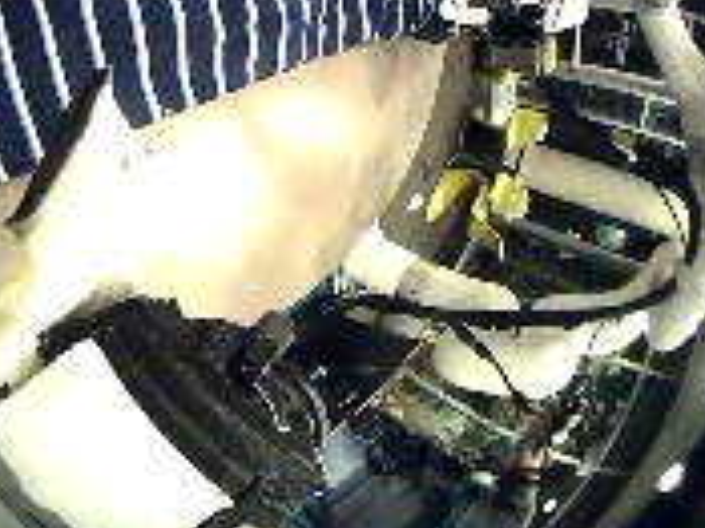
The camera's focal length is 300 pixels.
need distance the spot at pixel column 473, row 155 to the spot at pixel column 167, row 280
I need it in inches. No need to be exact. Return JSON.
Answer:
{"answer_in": 129}
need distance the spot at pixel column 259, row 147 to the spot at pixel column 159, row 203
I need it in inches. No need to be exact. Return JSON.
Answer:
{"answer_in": 4}
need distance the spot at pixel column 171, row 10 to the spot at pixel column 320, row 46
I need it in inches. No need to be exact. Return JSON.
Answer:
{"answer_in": 6}
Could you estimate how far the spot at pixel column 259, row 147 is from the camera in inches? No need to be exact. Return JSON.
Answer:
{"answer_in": 10}
